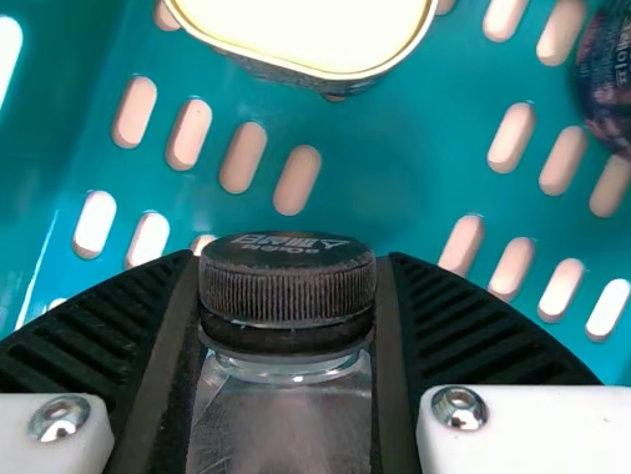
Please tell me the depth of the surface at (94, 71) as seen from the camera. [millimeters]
That's 142 millimeters.
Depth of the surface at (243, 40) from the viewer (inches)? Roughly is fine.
That's 4 inches.
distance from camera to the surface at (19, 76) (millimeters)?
It's roughly 118 millimeters from the lens.
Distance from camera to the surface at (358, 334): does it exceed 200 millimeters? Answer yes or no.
No.
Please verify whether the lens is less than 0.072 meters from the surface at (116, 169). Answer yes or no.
No.
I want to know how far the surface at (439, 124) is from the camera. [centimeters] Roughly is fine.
Its depth is about 15 centimeters.
